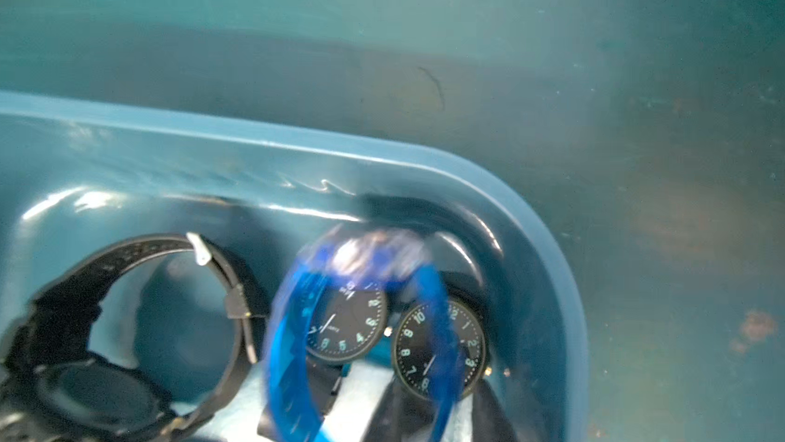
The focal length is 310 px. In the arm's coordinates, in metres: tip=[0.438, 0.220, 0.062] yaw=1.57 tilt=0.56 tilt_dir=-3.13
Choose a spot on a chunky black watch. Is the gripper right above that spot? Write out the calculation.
Chunky black watch: pixel (80, 418)
Where the gripper would land: (431, 385)
Offset right in the image ≈ -0.116 m
Offset up in the image ≈ -0.007 m
Image right, in the arm's axes = (cos(yaw), sin(yaw)) = (cos(1.57), sin(1.57)) = (0.001, 1.000)
Image up, in the arm's axes = (-sin(yaw), cos(yaw)) = (-1.000, 0.001)
Move = offset right × image right + offset up × image up = -0.116 × (0.001, 1.000) + (-0.007) × (-1.000, 0.001) = (0.007, -0.116) m
New position = tip + move = (0.438, 0.220) + (0.007, -0.116) = (0.445, 0.104) m
Distance to move = √(0.007² + (-0.116)²) = 0.116 m
Lined up (within 0.02 m)? 0.116 ≥ 0.02, so no
